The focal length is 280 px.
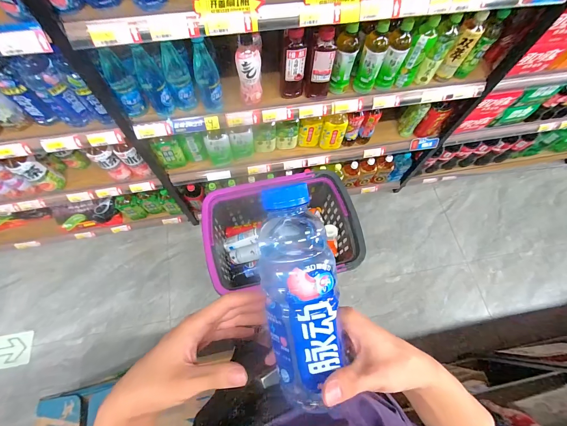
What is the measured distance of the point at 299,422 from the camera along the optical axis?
0.329m

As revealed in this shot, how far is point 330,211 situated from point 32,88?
1.071 metres

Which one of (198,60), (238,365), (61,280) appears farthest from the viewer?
(61,280)

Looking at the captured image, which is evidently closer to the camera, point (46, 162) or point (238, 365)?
point (238, 365)

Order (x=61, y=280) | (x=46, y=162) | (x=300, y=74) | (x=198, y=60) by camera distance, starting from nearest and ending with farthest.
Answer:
(x=198, y=60) < (x=300, y=74) < (x=46, y=162) < (x=61, y=280)

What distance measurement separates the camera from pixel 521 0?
676 millimetres

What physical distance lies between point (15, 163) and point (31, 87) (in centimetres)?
36.0

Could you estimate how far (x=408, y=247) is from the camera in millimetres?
1565

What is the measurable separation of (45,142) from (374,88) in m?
1.002

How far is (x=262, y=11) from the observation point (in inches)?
23.11

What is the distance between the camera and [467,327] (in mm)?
1453

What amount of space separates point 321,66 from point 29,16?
25.33 inches

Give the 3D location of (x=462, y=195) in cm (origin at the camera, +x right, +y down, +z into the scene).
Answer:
(112.2, -11.1, 173.2)

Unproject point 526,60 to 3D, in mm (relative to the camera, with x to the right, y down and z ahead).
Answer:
(791, -494, 899)

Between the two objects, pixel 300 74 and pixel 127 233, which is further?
pixel 127 233

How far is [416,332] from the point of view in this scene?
1477 millimetres

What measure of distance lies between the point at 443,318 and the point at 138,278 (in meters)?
1.627

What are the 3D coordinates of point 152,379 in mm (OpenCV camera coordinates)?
(-122, 155, 258)

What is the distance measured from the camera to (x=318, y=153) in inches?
47.00

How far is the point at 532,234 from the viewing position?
171.4cm

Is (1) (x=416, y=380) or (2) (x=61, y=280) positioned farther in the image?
(2) (x=61, y=280)

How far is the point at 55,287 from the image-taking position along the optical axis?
142.0cm

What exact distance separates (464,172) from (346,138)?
0.998 meters
